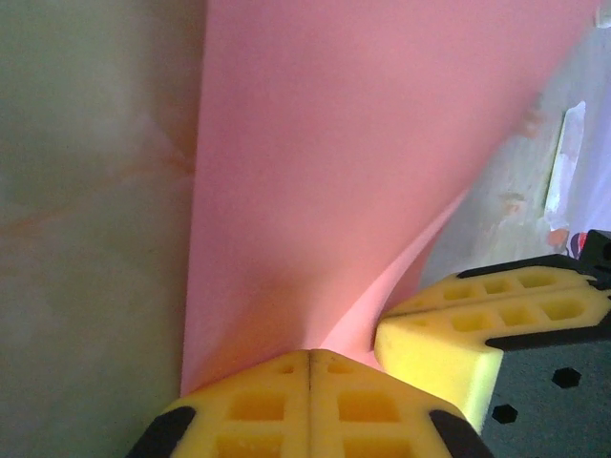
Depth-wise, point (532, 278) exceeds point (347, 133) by 1.2 inches.
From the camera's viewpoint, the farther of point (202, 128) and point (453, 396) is point (453, 396).
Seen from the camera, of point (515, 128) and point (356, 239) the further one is point (515, 128).
